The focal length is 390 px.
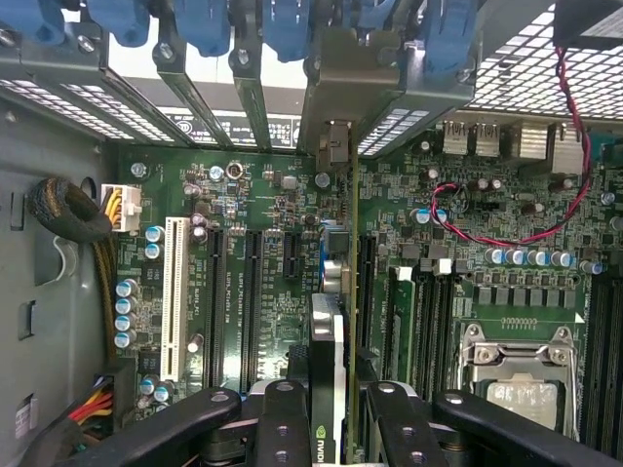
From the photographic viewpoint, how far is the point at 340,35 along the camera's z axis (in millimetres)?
99

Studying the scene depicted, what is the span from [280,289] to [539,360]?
15.8cm

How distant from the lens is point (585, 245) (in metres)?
0.226

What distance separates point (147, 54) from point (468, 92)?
8.9 cm

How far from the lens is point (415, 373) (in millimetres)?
219

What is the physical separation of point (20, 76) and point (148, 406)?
16.9cm

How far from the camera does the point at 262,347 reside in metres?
0.214

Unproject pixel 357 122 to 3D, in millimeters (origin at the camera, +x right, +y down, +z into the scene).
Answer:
(17, -40, 139)

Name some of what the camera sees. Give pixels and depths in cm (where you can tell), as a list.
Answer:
- CPU socket (522,373): 22.0 cm
- blue clips (288,22): 9.2 cm
- green motherboard (262,209): 21.3 cm
- red wire (529,239)
- gpu (328,369)

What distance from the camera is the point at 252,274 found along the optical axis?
0.211 metres

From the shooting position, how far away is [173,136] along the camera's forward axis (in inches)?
7.34

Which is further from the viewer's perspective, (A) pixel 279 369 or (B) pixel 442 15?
(A) pixel 279 369

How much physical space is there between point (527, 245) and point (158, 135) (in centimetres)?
21.0

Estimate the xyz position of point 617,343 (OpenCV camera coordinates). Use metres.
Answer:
(0.184, 0.066, 0.227)

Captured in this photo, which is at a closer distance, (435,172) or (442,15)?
(442,15)

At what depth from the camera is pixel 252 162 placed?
0.212 meters

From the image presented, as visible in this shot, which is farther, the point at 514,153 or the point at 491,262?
the point at 491,262

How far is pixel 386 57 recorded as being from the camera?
103 mm
